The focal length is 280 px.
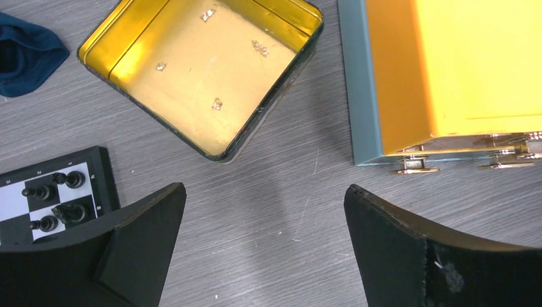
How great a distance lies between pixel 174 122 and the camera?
0.240 meters

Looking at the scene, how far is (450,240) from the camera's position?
2.82 inches

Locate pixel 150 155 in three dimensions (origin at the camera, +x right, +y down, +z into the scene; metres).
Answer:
(-0.123, -0.001, 0.290)

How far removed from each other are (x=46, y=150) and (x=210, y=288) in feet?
0.747

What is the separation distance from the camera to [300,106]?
0.294 metres

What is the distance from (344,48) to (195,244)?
0.255 m

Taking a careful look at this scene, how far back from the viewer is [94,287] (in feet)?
0.241

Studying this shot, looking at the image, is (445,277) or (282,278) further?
(282,278)

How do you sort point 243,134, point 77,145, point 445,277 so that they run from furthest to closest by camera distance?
point 77,145
point 243,134
point 445,277

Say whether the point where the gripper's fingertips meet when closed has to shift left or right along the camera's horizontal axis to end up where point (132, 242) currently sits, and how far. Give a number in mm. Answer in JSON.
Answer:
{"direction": "left", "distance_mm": 43}

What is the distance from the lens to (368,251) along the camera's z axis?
114mm

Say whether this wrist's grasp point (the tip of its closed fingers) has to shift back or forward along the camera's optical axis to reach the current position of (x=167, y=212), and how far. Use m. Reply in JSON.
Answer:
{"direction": "back", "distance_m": 0.024}

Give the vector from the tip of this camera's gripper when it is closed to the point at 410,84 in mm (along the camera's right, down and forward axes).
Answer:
(86, -60, 11)

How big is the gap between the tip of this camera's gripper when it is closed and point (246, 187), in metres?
0.136

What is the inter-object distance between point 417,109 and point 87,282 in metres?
0.166

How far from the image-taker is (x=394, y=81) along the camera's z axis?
18.0 cm

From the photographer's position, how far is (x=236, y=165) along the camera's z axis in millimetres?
287

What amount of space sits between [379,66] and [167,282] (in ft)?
0.894

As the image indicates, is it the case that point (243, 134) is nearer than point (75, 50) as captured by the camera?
Yes

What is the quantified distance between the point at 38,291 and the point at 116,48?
0.818ft

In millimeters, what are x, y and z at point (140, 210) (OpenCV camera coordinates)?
(-47, 20, 102)

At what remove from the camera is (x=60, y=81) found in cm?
30.4

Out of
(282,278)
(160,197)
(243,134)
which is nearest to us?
(160,197)

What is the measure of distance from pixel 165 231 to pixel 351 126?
0.714 feet

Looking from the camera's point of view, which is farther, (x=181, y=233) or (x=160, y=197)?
(x=181, y=233)

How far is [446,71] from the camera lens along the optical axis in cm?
14.2

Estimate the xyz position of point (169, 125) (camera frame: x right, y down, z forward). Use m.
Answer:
(-0.085, -0.027, 0.238)
